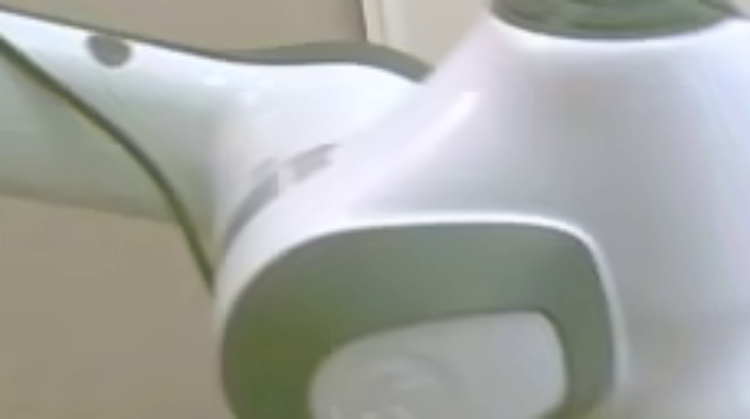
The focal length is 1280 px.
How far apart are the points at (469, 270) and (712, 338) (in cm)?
7.7
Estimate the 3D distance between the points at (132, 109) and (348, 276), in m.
0.132
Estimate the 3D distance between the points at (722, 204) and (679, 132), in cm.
2.5
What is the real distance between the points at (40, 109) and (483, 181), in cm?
16.2
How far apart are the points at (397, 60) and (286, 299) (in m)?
0.138
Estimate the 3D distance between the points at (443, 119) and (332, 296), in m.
0.058
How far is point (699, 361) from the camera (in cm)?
37.1
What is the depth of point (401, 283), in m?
0.334
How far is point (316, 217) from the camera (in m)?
0.350
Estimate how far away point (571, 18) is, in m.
0.342
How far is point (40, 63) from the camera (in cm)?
40.7
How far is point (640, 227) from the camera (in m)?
0.346
